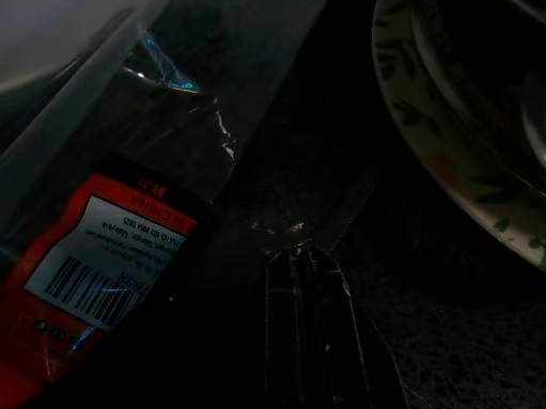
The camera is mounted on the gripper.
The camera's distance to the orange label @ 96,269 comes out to 0.10 m.
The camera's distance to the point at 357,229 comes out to 0.12 m.
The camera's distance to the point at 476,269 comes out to 0.12 m.
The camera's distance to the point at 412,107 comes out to 0.13 m.
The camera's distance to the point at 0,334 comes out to 0.09 m.
